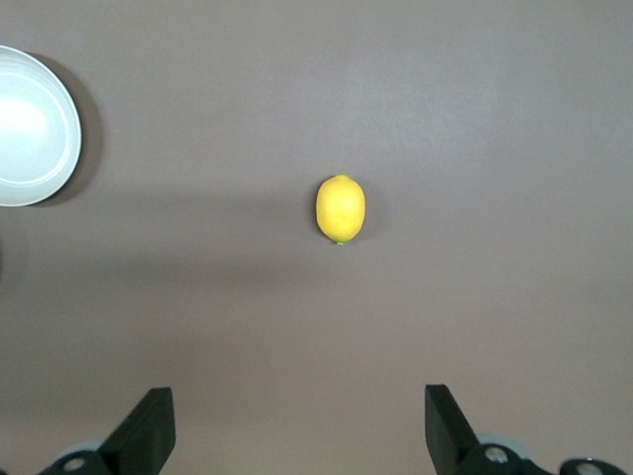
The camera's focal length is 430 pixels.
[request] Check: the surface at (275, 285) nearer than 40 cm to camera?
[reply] no
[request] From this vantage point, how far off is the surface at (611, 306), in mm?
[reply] 607 mm from the camera.
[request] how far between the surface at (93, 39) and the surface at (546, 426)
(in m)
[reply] That's roughly 0.850 m.
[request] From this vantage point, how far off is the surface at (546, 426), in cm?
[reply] Close to 64.9 cm.
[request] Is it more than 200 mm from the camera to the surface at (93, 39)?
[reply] yes
